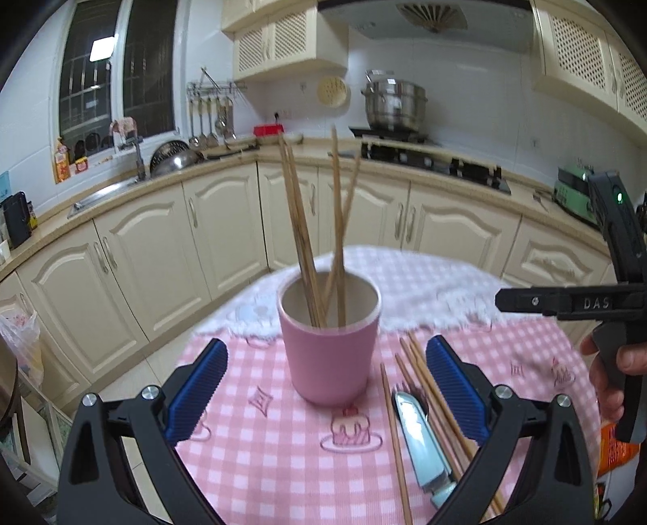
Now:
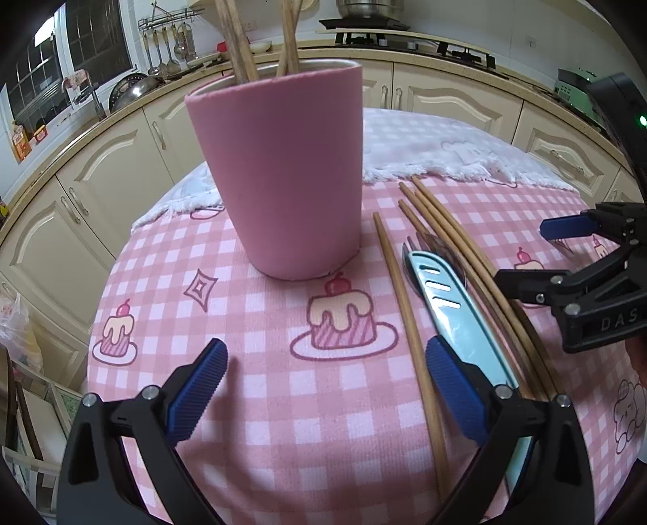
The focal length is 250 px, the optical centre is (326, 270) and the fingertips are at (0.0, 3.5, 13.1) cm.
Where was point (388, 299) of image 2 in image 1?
[379, 421]
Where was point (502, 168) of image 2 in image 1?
[480, 315]
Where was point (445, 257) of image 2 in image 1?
[418, 396]
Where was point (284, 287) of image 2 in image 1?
[317, 409]
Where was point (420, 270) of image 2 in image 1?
[400, 404]
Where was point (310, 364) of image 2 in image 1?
[331, 453]
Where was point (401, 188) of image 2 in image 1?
[400, 340]
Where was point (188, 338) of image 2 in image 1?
[253, 431]
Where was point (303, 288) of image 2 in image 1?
[329, 411]
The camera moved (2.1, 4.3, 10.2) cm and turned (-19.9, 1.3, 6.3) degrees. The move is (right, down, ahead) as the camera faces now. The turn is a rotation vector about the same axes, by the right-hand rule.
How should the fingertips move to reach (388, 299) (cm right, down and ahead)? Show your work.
Match in image 1: (379, 421)
Lens distortion: too large to triangulate
Depth: about 13.6 cm
Right of the camera = (x - centre x) * depth / focal length = (388 - 326) * 13.6 / 250 = 3.4 cm
Down from the camera = (y - centre y) * depth / focal length = (299 - 270) * 13.6 / 250 = 1.6 cm
Offset = (right, down, depth) - fingertips = (3.4, 1.6, 13.6) - (0.0, 3.5, 13.1) = (3.4, -1.9, 0.5) cm
Between the fingers? maybe
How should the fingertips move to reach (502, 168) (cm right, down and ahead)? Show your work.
Match in image 1: (480, 315)
Lens distortion: too large to triangulate
Depth: about 20.1 cm
Right of the camera: about 19.0 cm
Down from the camera: about -11.0 cm
Offset = (right, down, depth) - fingertips = (19.0, -11.0, 20.1) - (0.0, 3.5, 13.1) = (19.0, -14.5, 7.0) cm
Between the fingers? no
